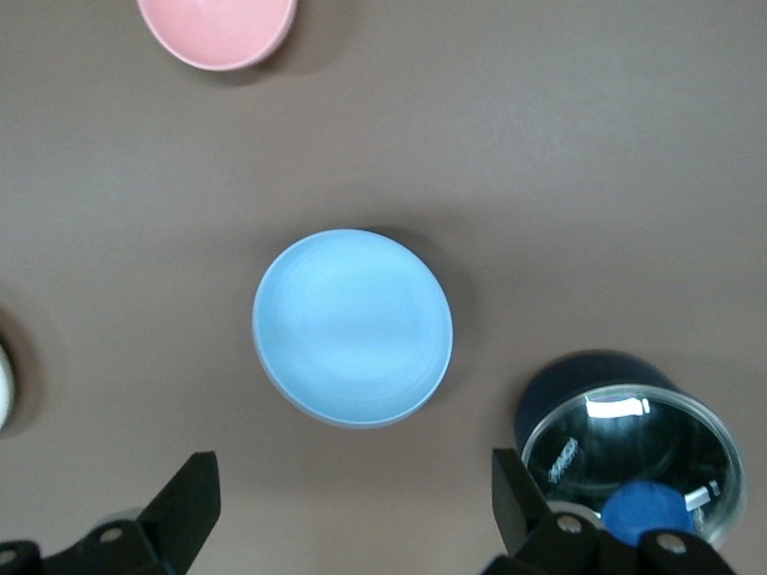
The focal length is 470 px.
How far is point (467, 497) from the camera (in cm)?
50.6
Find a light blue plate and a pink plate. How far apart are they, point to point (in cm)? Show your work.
Light blue plate: pixel (352, 324), depth ~ 47.7 cm
Pink plate: pixel (213, 35), depth ~ 42.6 cm
Gap in the image plane ~ 29.9 cm
Depth gap = 47.7 - 42.6 = 5.1 cm
Total distance = sqrt(gap in the image plane**2 + depth gap**2) = sqrt(29.9**2 + 5.1**2) = 30.3 cm
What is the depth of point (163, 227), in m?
0.490
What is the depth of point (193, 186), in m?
0.474
